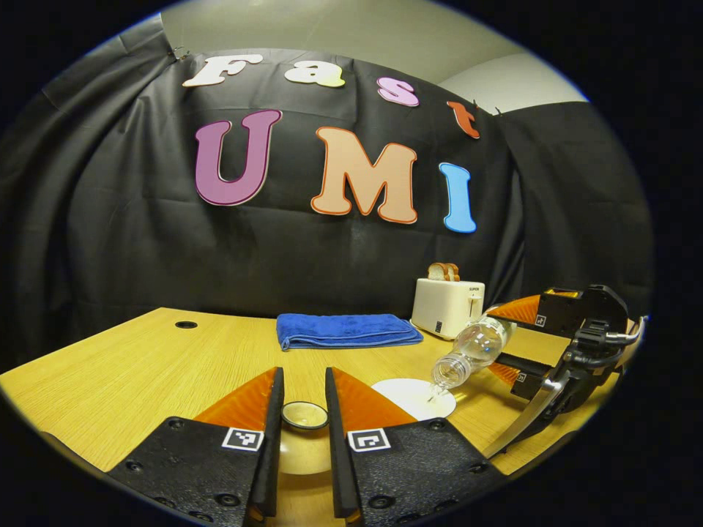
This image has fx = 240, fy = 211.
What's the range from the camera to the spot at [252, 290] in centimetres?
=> The spot at [252, 290] sits about 58.4 centimeters away.
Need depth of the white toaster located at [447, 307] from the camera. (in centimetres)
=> It's roughly 53.9 centimeters from the lens.
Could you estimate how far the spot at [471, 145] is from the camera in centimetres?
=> The camera is 80.1 centimeters from the spot at [471, 145].
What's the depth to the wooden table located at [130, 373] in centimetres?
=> I'd estimate 16.5 centimeters.
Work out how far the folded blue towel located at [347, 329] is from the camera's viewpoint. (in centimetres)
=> 52.3 centimeters, roughly.
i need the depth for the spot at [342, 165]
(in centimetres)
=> About 62.2 centimeters.
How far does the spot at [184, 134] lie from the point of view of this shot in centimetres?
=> The depth is 46.6 centimeters.
